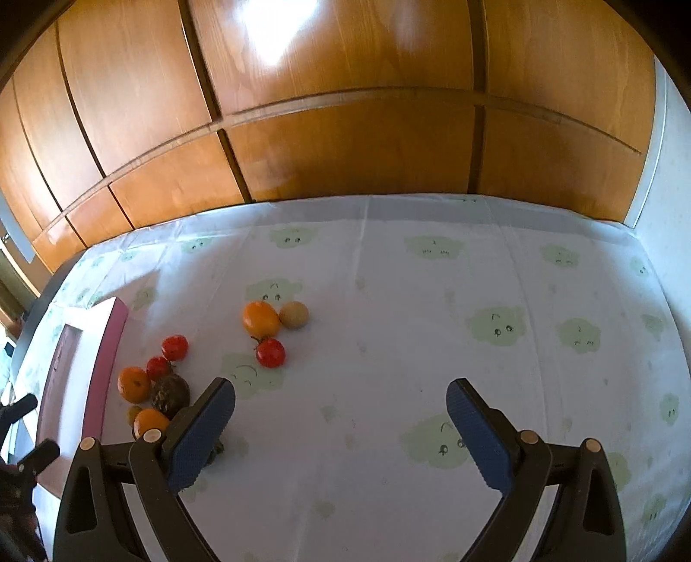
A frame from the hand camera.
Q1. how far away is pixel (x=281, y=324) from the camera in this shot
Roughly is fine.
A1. 25 cm

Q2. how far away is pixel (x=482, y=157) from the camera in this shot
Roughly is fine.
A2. 30 cm

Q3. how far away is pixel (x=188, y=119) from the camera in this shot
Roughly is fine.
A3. 30 cm

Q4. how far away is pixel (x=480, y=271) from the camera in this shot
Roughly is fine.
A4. 26 cm

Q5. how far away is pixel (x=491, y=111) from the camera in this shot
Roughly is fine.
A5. 24 cm

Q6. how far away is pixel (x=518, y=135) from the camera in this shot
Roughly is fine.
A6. 26 cm

